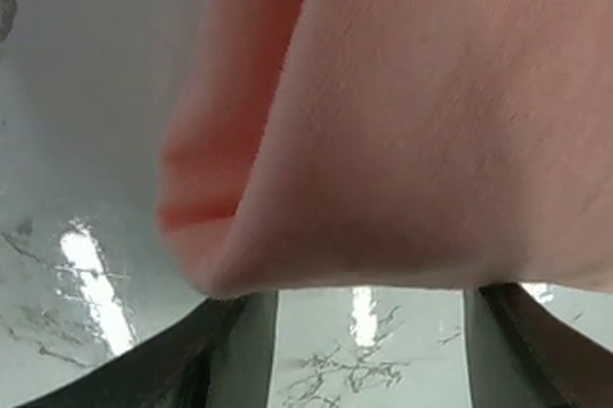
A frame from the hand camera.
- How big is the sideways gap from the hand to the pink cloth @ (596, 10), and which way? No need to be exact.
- 3 cm right.
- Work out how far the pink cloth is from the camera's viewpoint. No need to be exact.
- 10 cm.
